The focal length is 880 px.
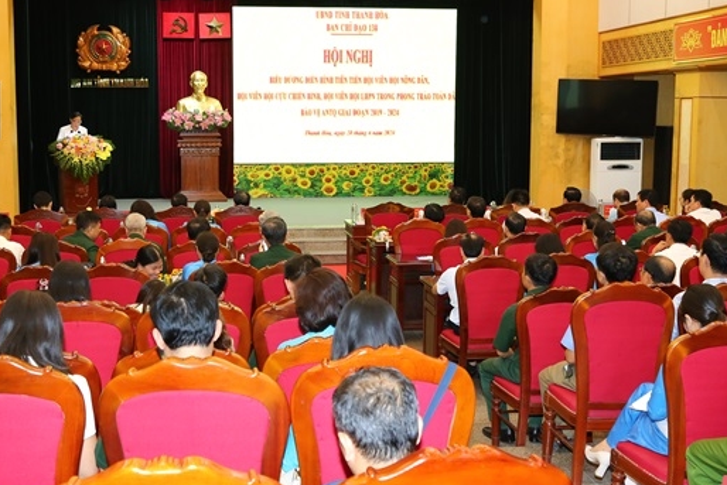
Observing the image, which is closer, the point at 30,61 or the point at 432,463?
the point at 432,463

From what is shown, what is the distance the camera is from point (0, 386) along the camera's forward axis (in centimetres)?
211

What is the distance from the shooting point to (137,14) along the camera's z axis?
42.3 ft

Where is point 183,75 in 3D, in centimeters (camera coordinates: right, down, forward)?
(-276, -255, 1320)

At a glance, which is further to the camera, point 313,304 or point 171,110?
point 171,110

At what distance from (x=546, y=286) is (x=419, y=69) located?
902 cm

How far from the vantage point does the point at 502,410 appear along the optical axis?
184 inches

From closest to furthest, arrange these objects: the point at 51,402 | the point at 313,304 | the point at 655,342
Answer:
1. the point at 51,402
2. the point at 313,304
3. the point at 655,342

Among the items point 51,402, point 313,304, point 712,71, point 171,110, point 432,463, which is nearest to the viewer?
point 432,463

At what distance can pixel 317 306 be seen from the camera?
304 cm

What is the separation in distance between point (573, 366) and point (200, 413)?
6.64ft

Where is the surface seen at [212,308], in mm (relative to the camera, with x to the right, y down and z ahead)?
(-444, 196, 2568)

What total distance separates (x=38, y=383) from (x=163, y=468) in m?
0.88

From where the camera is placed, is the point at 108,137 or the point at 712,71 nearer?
the point at 712,71

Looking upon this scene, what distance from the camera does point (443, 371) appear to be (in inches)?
96.8

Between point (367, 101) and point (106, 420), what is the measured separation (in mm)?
10753

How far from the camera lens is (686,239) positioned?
5.48 m

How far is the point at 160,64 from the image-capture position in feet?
43.0

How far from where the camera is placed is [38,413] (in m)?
2.14

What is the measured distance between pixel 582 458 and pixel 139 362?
196 cm

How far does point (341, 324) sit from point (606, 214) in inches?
325

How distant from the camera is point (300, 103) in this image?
12563 mm

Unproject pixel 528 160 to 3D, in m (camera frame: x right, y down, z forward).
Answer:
(2.37, -1.19, 12.88)
